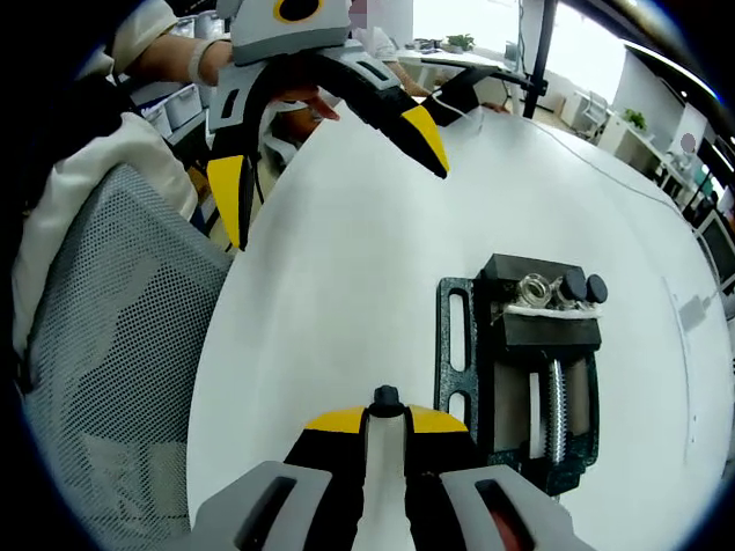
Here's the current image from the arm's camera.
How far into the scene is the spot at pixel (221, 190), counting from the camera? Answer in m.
Approximately 0.104 metres.
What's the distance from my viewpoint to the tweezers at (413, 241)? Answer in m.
I can't find the tweezers in this picture.
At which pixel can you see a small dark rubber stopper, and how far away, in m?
(386, 398), 0.119 metres
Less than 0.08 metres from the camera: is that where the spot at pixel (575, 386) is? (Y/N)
N.
